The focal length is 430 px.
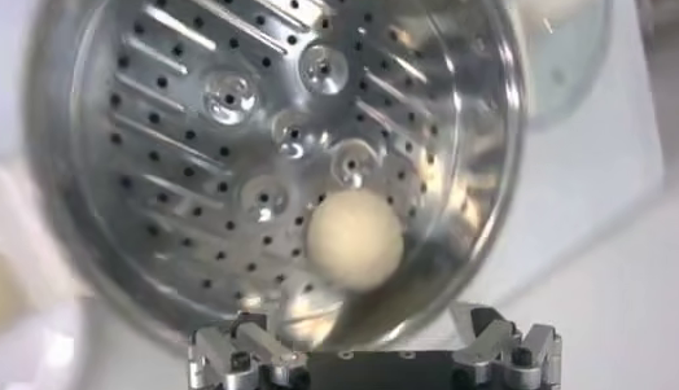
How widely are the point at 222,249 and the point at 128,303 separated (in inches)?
3.27

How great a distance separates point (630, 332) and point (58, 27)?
1.942 ft

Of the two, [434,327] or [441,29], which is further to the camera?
[434,327]

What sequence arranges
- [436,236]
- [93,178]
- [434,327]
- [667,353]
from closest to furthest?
[93,178], [436,236], [667,353], [434,327]

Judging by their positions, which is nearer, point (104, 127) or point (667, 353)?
point (104, 127)

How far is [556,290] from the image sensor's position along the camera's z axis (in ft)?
1.940

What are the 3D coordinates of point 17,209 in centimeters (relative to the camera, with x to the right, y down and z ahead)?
(-16.4, 0.7, 21.8)

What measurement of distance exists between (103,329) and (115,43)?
0.290 meters

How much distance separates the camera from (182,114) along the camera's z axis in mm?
286

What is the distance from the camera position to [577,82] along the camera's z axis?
0.593 meters

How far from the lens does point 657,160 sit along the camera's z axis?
2.211ft

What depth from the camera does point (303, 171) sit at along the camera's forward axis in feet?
1.052

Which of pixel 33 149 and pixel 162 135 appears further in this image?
pixel 162 135

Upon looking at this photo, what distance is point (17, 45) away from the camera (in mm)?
373

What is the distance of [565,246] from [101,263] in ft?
1.984

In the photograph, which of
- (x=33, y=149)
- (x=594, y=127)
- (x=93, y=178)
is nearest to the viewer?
(x=33, y=149)

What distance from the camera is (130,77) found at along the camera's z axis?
272 mm

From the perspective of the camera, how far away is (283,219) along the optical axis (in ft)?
1.051

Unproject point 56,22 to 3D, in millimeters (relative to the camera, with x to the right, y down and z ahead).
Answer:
(-137, -83, 211)

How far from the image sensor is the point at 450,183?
0.355 meters

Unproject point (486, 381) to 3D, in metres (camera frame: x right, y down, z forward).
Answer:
(0.051, 0.065, 0.144)

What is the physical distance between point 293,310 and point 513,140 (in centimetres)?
20.6

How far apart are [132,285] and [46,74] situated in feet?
0.402
